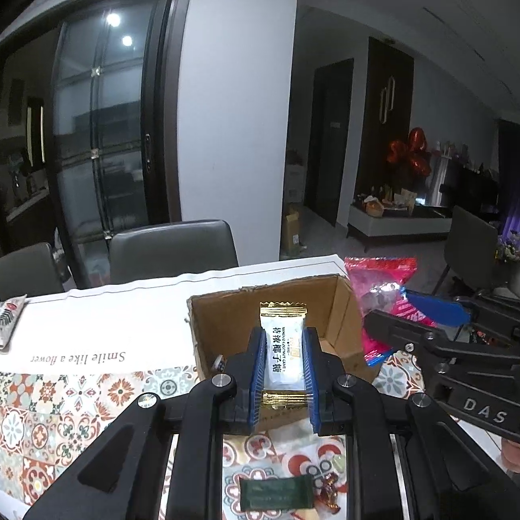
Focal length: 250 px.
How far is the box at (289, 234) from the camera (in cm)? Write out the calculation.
Actual span ≈ 29.7 cm
Edge pixels: (289, 209), (290, 253)
Span in the image = √((290 - 289)² + (253 - 209)²) = 44 px
Distance = focal length · actual span / span in the image = 250 · 29.7 / 44 = 168.8 cm
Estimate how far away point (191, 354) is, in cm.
40.7
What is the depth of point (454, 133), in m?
2.40
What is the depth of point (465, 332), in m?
1.41
